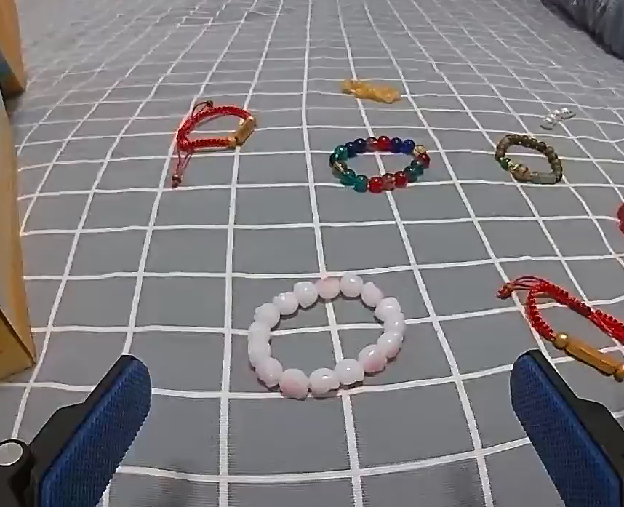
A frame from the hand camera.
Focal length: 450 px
nearer the camera, point (185,0) or point (92,144) = point (92,144)
point (284,69) depth from viewpoint (inches) = 17.5
point (514,170) z-depth (inches) = 11.8
3D dist point (284,69) to point (473,424) (inches) = 15.6
proximity winner point (473,424) vs point (318,218) = point (473,424)
camera range to point (564,412) (inches) = 3.1
